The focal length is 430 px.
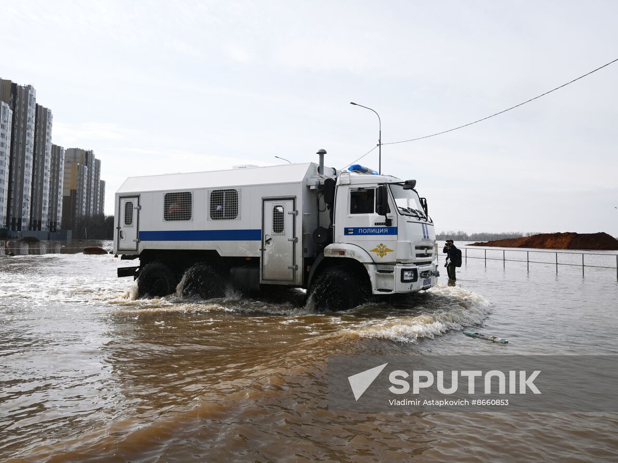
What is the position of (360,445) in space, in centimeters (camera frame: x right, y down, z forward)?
(39, 161, 323)

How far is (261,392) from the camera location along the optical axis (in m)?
4.17

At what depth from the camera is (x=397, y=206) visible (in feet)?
29.5

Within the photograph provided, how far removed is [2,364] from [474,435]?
5474 mm

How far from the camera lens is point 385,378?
4835mm

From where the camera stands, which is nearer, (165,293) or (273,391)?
(273,391)

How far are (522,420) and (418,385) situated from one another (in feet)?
3.58

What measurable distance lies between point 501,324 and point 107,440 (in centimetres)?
784

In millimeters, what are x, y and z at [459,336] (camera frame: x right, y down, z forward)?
(2566, 1803, 7360)

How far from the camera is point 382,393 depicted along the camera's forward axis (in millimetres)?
4376

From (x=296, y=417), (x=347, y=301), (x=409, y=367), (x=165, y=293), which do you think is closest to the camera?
(x=296, y=417)

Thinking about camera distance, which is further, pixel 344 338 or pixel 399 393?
pixel 344 338

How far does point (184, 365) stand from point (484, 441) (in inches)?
139

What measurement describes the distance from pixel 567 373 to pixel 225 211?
7.92m

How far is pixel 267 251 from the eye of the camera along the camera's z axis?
33.1 feet

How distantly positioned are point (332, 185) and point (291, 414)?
653cm

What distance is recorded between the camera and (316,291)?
30.4 ft

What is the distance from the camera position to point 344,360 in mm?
5391

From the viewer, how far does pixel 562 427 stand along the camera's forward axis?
374cm

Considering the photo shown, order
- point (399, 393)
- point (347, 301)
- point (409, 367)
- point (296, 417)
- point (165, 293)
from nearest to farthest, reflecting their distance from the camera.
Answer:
point (296, 417) < point (399, 393) < point (409, 367) < point (347, 301) < point (165, 293)

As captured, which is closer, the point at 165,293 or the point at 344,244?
the point at 344,244

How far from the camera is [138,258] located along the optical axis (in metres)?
12.8

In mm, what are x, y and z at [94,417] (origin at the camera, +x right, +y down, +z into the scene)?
(-1834, 1595, 3638)
